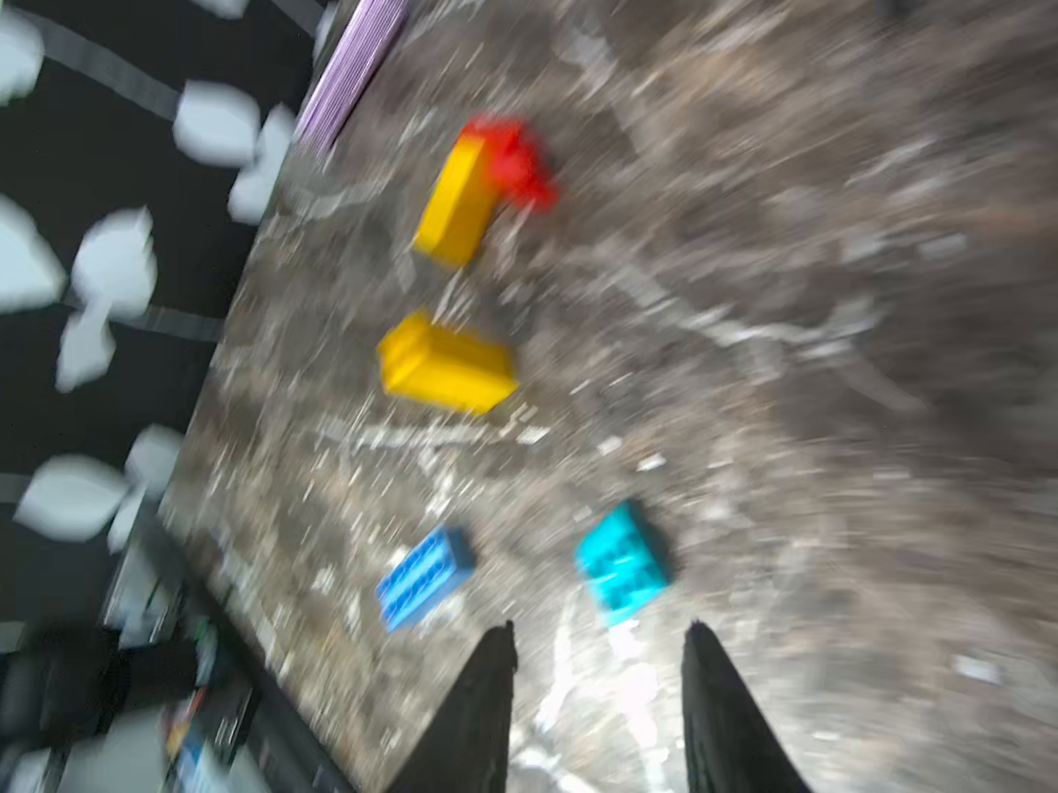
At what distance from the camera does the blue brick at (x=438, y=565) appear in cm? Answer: About 30.8cm
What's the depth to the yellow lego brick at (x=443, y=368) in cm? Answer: About 28.5cm
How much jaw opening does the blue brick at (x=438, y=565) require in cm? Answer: About 3.5cm
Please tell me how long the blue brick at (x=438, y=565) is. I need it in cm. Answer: About 7.1cm
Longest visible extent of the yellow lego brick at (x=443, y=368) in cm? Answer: About 8.5cm
